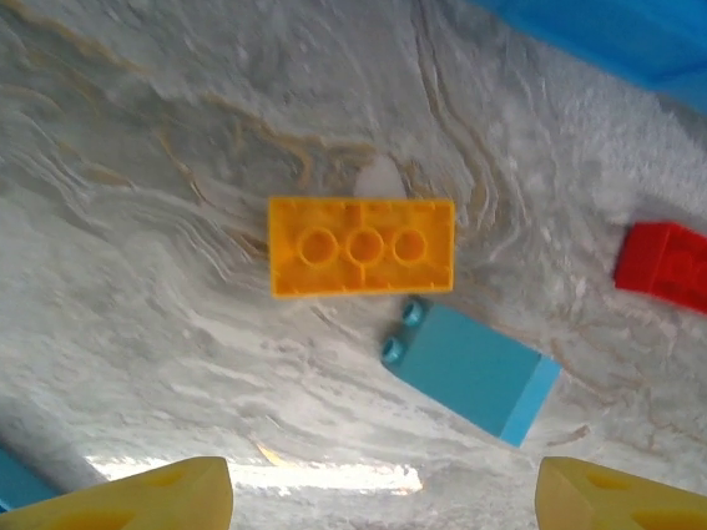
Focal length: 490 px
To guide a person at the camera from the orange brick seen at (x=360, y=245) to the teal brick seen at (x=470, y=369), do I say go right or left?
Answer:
Right.
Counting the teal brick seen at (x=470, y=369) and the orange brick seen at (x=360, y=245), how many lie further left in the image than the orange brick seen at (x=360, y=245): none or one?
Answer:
None.
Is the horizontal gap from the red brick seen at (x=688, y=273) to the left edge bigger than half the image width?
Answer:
Yes.
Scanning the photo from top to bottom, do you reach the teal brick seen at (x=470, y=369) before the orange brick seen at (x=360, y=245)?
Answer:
No.
